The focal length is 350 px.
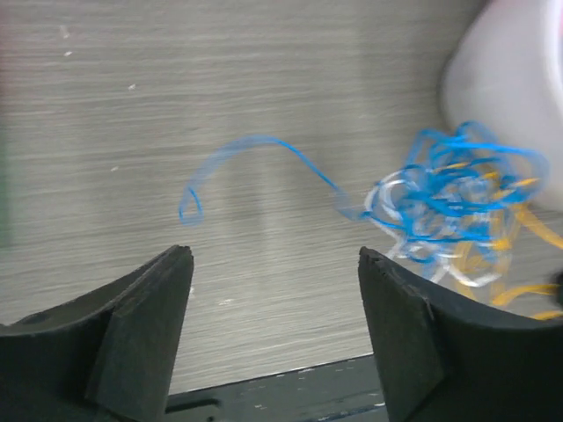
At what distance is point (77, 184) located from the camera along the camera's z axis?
0.297 meters

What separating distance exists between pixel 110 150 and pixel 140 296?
248mm

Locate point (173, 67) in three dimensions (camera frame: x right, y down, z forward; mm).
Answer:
(-97, -130, 307)

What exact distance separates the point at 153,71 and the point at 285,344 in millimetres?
286

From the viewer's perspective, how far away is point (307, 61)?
0.333m

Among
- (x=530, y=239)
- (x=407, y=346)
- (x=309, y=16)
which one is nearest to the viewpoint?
(x=407, y=346)

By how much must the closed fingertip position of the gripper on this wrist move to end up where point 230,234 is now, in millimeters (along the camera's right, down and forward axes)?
(-46, 2, 178)

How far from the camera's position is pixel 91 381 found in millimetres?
69

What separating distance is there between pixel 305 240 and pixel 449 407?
0.885ft

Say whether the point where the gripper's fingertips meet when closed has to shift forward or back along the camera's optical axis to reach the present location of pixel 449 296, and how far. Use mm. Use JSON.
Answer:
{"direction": "back", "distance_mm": 60}

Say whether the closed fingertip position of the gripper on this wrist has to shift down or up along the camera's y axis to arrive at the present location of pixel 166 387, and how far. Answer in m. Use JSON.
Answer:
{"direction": "down", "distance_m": 0.041}

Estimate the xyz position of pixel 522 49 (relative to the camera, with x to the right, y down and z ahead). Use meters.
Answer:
(0.170, -0.116, 0.242)

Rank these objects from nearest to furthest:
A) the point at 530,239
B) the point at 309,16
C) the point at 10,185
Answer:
the point at 10,185, the point at 309,16, the point at 530,239

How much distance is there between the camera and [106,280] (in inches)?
12.07

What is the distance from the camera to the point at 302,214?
0.342 meters

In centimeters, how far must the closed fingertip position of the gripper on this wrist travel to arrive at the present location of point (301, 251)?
19.7

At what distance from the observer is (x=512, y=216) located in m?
0.396

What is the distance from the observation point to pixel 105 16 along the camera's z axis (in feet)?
0.960

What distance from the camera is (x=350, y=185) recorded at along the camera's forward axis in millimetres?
350

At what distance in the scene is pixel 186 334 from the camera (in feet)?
1.067

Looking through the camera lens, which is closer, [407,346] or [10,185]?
[407,346]

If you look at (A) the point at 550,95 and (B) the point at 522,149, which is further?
(B) the point at 522,149

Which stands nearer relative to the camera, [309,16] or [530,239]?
[309,16]

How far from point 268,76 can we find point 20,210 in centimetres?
24.7

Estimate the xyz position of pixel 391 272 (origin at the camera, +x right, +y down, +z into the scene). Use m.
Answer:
(0.035, 0.019, 0.110)

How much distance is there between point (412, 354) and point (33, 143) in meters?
0.327

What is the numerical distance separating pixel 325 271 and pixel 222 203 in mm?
123
